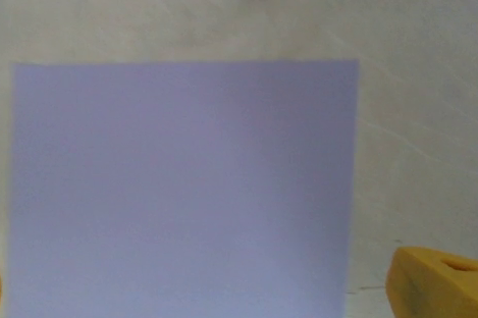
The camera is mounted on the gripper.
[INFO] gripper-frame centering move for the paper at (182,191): left 0.003m, down 0.038m
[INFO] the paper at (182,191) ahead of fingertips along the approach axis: 0.084m
